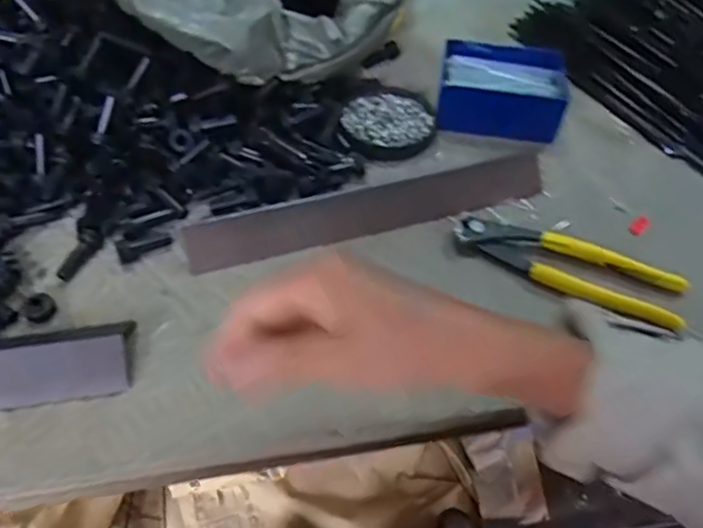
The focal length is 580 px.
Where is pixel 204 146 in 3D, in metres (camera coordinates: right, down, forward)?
(-0.118, -0.094, 0.464)

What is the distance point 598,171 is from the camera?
504mm

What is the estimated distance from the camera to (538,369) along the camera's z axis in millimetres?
251

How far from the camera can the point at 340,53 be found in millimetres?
498

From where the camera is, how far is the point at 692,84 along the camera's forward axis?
53.7cm

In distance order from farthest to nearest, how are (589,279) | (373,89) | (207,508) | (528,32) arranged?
(207,508), (528,32), (373,89), (589,279)

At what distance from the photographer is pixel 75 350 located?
0.35 metres

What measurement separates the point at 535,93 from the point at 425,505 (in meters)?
0.75

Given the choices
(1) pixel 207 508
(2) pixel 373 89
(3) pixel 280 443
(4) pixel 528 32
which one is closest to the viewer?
(3) pixel 280 443

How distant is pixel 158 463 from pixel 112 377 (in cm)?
6.1

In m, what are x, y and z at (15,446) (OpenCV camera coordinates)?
(-0.191, 0.104, 0.327)

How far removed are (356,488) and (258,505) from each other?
17.2 centimetres

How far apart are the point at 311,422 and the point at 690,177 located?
1.314ft

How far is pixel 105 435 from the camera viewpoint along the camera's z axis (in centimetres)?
33.2

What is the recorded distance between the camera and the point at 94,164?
0.44 meters

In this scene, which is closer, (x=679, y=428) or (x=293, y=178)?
(x=679, y=428)

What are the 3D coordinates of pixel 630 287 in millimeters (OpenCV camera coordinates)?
(197, 16, 407)

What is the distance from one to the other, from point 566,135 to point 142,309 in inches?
15.44

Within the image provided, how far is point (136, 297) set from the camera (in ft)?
1.28

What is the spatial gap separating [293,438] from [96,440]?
4.42 inches

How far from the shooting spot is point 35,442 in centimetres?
32.9

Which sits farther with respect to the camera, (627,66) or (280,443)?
(627,66)

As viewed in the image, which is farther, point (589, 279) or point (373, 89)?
point (373, 89)
